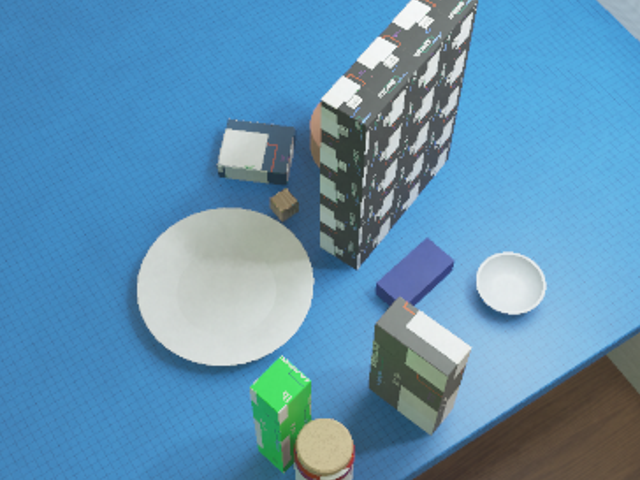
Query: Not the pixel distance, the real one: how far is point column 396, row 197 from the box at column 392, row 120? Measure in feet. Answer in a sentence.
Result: My estimate is 0.6ft.
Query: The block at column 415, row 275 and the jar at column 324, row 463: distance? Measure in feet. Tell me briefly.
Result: 1.0ft or so.
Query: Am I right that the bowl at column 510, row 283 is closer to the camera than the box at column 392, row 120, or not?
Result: No.
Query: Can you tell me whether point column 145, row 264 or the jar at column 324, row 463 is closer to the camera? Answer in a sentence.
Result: I'd say the jar at column 324, row 463.
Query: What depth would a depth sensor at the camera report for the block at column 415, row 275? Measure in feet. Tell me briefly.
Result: Looks like 4.2ft.
